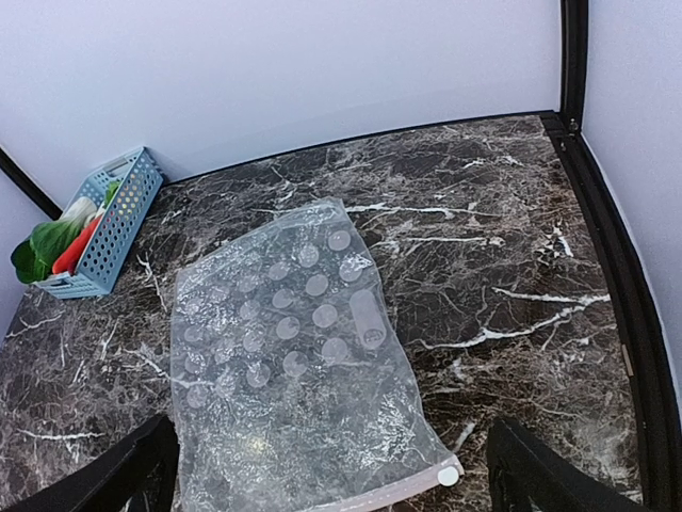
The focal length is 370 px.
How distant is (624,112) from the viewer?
297 millimetres

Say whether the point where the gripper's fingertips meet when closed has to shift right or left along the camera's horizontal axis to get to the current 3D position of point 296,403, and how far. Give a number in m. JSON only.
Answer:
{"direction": "left", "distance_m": 0.032}

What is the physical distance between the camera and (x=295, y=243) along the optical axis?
43.1 centimetres

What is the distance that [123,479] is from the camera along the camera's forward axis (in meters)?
0.064

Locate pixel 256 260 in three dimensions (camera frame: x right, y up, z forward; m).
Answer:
(-0.092, -0.005, 0.442)

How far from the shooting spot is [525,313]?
29.4cm

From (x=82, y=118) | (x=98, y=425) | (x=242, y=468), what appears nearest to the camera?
(x=242, y=468)

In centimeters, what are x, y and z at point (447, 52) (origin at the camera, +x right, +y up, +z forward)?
(15.7, 27.5, 42.5)

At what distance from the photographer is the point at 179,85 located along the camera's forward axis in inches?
20.14

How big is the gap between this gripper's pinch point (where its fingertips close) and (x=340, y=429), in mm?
221

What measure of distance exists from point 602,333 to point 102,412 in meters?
0.572

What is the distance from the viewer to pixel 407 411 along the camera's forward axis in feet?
0.926

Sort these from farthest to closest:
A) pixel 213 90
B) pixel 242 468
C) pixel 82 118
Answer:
pixel 82 118 > pixel 213 90 > pixel 242 468

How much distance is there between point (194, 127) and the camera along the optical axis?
0.578m

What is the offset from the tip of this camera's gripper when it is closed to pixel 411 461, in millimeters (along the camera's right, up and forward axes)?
(64, -110, 161)

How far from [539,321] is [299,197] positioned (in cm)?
33.7

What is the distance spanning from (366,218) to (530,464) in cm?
37.2

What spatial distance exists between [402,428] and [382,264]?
171mm

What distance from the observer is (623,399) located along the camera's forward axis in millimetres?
215

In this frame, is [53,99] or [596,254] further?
[53,99]

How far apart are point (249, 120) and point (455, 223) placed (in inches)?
14.64

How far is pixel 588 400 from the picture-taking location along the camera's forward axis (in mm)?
229

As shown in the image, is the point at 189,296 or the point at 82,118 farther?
the point at 82,118

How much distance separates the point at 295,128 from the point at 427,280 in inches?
13.63

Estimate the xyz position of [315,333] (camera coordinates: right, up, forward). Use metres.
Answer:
(-0.015, -0.076, 0.359)

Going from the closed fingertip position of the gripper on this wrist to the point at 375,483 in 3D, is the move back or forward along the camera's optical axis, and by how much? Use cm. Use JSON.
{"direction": "forward", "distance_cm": 15.8}

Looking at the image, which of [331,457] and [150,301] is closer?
[331,457]
